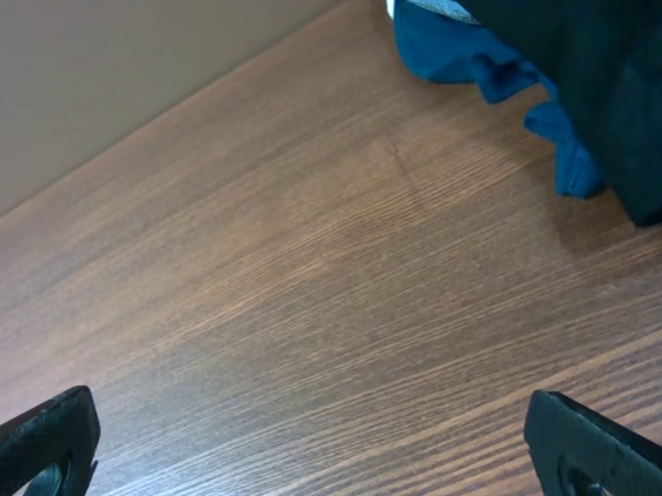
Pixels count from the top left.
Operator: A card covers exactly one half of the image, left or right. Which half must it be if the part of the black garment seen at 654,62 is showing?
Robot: left
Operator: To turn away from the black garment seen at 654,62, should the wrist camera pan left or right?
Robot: left
